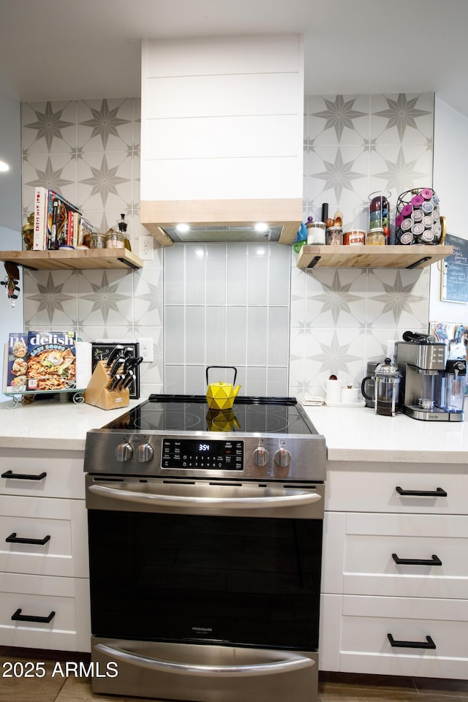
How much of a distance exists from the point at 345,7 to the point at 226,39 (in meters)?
0.45

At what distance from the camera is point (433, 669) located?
1.07m

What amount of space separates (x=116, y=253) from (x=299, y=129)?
0.92 metres

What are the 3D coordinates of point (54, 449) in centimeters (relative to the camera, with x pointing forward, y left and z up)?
(109, 62, -34)

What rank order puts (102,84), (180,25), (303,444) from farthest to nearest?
(102,84) > (180,25) > (303,444)

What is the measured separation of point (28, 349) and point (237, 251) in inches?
44.5

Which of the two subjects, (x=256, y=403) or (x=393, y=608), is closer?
(x=393, y=608)

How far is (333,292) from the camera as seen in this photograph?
64.4 inches

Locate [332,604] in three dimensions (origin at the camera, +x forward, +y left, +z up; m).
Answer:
(1.06, -0.33, -0.86)

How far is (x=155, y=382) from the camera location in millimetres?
1706

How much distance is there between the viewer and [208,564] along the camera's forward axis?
3.42 ft

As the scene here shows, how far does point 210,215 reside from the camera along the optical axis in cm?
127

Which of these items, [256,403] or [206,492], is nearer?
[206,492]

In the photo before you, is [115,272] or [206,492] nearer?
[206,492]

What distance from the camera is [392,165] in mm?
1585

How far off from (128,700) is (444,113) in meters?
2.84

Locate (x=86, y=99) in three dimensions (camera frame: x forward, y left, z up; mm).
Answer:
(1664, 780, 1333)

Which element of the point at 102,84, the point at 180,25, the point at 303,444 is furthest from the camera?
the point at 102,84

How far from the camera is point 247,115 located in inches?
49.0

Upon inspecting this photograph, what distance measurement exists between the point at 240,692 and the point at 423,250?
175 cm

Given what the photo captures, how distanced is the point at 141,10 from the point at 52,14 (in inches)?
13.9

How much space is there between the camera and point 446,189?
1.61 meters

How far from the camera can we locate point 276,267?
164cm
